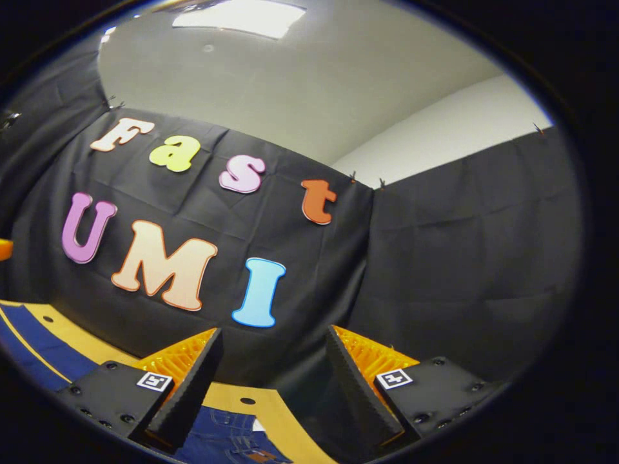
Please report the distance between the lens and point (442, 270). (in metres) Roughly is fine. 0.68 metres or so.
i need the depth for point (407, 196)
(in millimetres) 1038 millimetres from the camera.
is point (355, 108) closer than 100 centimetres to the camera no
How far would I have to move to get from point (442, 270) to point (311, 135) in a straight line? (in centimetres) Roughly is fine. About 223 centimetres, straight-line.
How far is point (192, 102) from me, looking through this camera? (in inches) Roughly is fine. Maybe 65 inches.
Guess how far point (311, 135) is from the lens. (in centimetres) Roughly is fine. Close to 227 centimetres.
